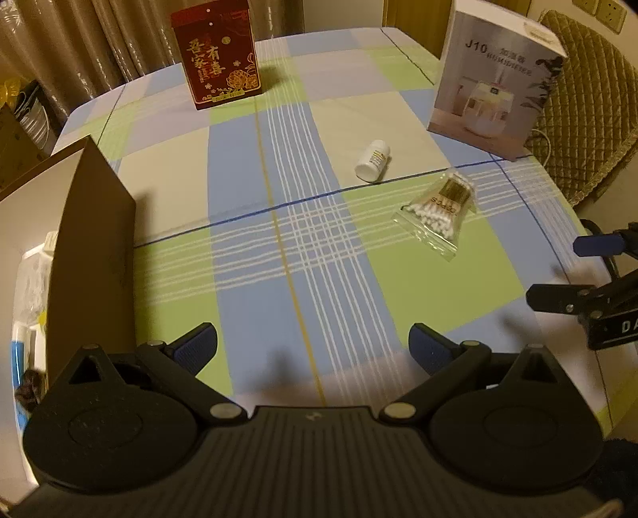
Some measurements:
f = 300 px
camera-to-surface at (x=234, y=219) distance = 11.9 in.
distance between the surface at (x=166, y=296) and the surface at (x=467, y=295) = 11.4 in.
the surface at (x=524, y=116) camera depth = 10.5 in.
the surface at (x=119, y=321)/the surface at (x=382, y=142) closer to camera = The surface at (x=119, y=321).
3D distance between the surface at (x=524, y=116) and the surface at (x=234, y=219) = 14.4 in.
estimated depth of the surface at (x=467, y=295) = 9.9 in.
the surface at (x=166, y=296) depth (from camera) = 10.3 in.
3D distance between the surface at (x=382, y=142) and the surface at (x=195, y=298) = 10.2 in.
